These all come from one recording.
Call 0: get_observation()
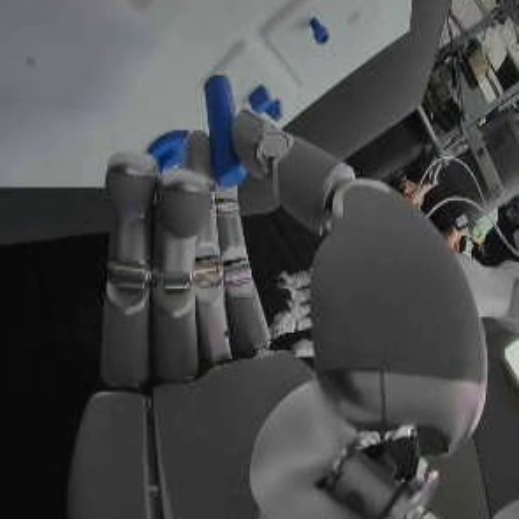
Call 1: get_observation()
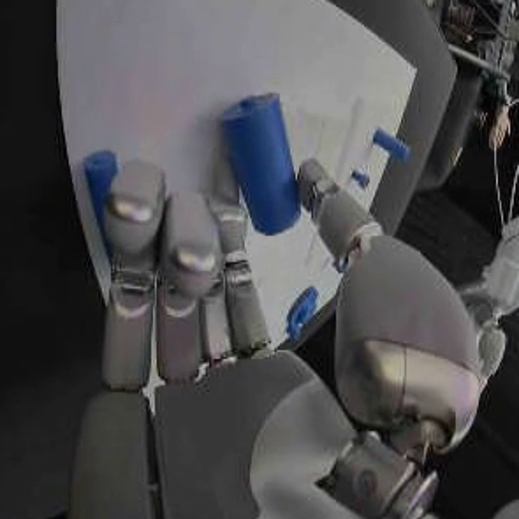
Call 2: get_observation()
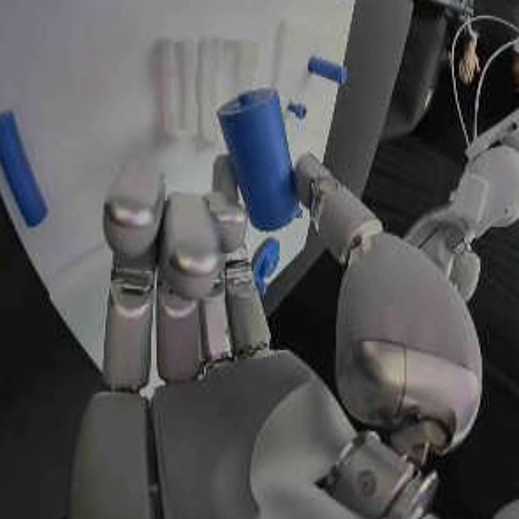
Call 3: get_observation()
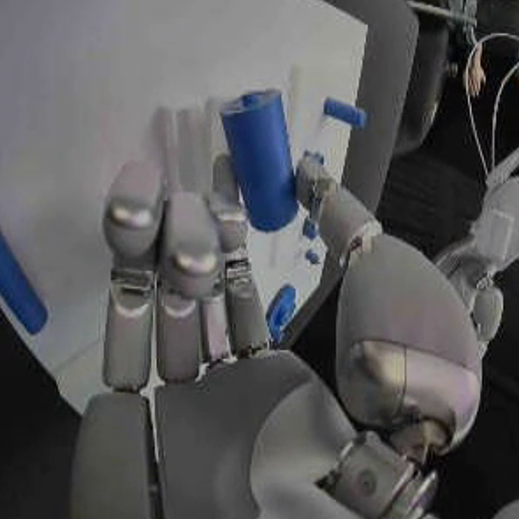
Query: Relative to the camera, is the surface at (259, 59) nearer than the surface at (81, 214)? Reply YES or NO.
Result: NO
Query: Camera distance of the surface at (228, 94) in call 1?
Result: approx. 108mm
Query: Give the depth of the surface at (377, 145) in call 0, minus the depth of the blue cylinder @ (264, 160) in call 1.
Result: 1100mm
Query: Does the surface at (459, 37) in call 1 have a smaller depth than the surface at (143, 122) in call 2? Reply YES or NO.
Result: NO
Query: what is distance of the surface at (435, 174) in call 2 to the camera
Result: approx. 1922mm
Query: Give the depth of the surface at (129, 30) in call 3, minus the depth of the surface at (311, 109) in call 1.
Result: -77mm
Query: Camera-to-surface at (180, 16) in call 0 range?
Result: approx. 117mm
